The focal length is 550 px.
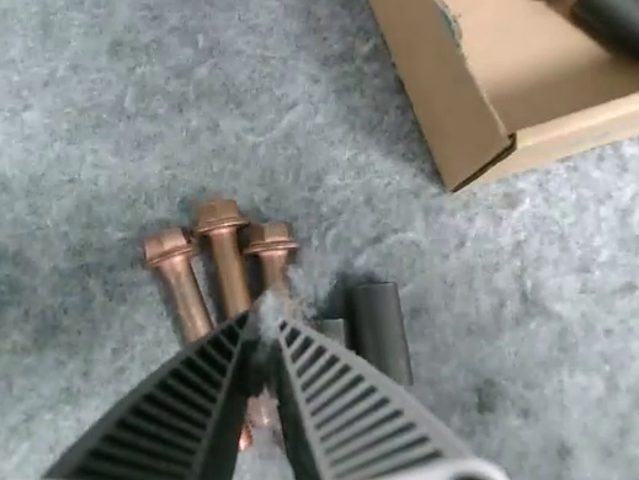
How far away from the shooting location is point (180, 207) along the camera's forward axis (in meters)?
0.194

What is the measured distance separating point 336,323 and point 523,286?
2.80 inches

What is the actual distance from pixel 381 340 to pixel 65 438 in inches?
4.16

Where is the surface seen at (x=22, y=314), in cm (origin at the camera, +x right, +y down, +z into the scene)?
(-9.9, 2.5, 18.2)

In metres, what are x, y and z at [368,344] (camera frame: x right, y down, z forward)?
(0.016, 0.033, 0.177)

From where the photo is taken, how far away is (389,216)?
0.200 meters

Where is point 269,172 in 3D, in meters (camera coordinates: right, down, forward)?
(-0.018, -0.024, 0.200)

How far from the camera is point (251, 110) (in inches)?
8.03

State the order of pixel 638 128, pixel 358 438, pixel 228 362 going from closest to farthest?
pixel 358 438 → pixel 228 362 → pixel 638 128

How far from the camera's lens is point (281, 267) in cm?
18.2

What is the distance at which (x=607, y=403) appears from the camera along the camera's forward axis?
19.3 centimetres

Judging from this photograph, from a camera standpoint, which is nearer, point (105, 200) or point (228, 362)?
point (228, 362)

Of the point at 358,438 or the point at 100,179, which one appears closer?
the point at 358,438

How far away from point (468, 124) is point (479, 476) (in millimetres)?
118

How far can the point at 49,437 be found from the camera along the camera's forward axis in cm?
17.5

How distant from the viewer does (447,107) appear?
0.179 metres

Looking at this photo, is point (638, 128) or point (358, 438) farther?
point (638, 128)

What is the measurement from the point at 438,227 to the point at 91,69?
13.9cm

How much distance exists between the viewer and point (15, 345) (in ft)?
0.590

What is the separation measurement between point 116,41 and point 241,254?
0.095 m

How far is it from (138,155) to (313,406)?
13.4cm

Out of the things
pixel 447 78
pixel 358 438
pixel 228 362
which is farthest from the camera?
pixel 447 78

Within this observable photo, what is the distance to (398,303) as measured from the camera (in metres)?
0.182
